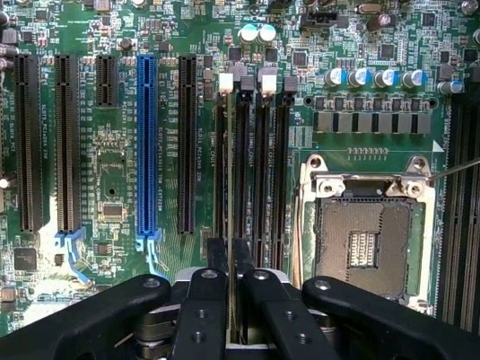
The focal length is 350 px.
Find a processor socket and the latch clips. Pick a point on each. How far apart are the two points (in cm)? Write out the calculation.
Processor socket: at (365, 238), depth ~ 18.7 cm
Latch clips: at (226, 82), depth ~ 16.9 cm
Gap in the image plane ~ 11.0 cm
Depth gap = 18.7 - 16.9 = 1.8 cm
Distance = sqrt(gap in the image plane**2 + depth gap**2) = sqrt(11.0**2 + 1.8**2) = 11.1 cm
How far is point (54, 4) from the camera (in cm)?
17.6
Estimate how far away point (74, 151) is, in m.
0.177
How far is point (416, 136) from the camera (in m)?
0.185
